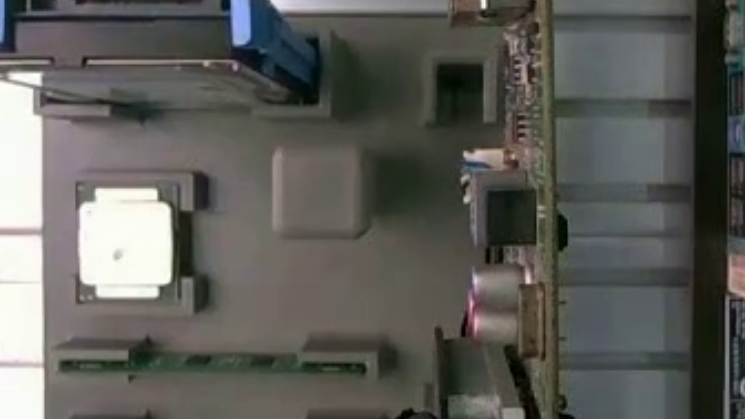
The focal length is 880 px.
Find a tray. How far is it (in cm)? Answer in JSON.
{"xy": [320, 191], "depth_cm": 26.6}
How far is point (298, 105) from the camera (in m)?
0.367
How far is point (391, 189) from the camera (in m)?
0.407
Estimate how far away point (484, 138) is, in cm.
40.6
